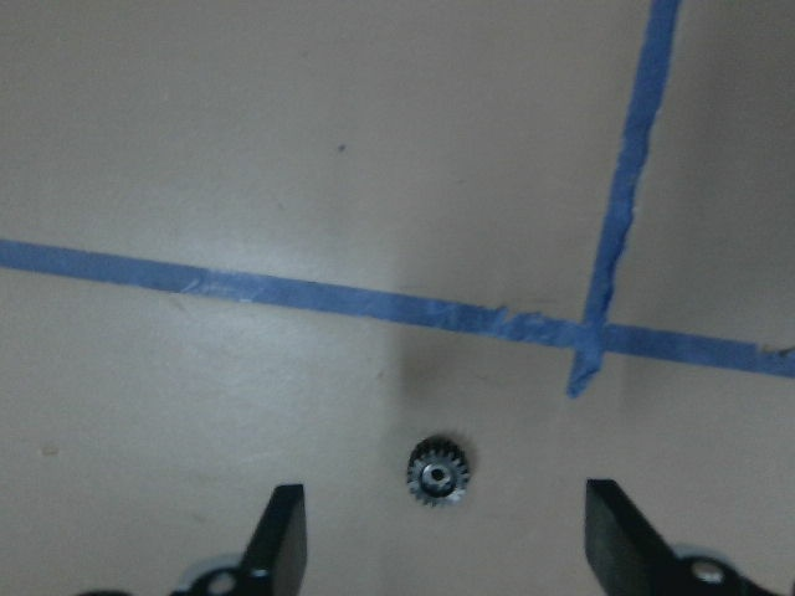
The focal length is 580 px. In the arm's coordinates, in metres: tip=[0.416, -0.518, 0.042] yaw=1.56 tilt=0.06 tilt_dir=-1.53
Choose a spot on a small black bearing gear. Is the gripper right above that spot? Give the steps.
Small black bearing gear: pixel (437, 462)
Where the gripper would land: (441, 449)
Gap right in the image ≈ -0.001 m
Gap up in the image ≈ -0.004 m
Image right, in the arm's axes = (cos(yaw), sin(yaw)) = (cos(1.56), sin(1.56)) = (0.011, 1.000)
Image up, in the arm's axes = (-sin(yaw), cos(yaw)) = (-1.000, 0.011)
Move = gap right · image right + gap up · image up = -0.001 · (0.011, 1.000) + (-0.004) · (-1.000, 0.011) = (0.004, -0.001) m
Goal = tip + move = (0.416, -0.518) + (0.004, -0.001) = (0.420, -0.519) m
Distance to move = √(0.004² + (-0.001)²) = 0.004 m
Lined up (within 0.02 m)? 0.004 < 0.02, so yes
